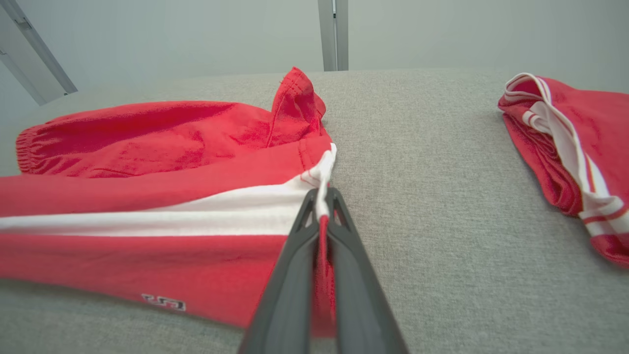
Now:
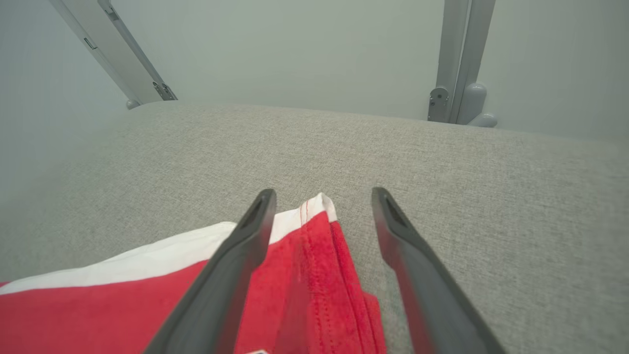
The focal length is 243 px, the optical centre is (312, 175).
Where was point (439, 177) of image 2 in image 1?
[314, 77]
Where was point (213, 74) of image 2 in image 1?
[137, 78]
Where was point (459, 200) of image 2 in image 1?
[323, 81]
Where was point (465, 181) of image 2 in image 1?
[326, 77]
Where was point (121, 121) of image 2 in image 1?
[66, 95]
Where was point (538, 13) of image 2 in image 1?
[371, 22]
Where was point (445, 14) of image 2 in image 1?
[320, 24]
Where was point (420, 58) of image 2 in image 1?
[310, 54]
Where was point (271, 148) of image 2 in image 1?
[217, 82]
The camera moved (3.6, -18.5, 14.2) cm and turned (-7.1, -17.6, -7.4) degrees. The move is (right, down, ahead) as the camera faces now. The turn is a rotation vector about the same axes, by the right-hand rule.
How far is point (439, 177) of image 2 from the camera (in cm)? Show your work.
In image 1: (314, 77)
Lens distortion: small
Without the rotation = (314, 77) rotated by (7.1, 17.6, 7.4) degrees = (411, 39)
Disparity in y = 39 - 177 = -138 px
Pixels from centre = 39 - 175 = -136 px
Depth = (focal length * move down - pixels from centre * move ahead) / disparity = (243 * (-18.5) - (-136) * 14.2) / (-138) = (-4495.5 - (-1931.2)) / (-138) = -2564.3 / (-138) = 18.6 cm
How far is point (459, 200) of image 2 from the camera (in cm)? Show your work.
In image 1: (323, 81)
Lens distortion: small
Without the rotation = (323, 81) rotated by (7.1, 17.6, 7.4) degrees = (421, 43)
Disparity in y = 43 - 200 = -157 px
Pixels from centre = 43 - 175 = -132 px
Depth = (focal length * move down - pixels from centre * move ahead) / disparity = (243 * (-18.5) - (-132) * 14.2) / (-157) = (-4495.5 - (-1874.4)) / (-157) = -2621.1 / (-157) = 16.7 cm
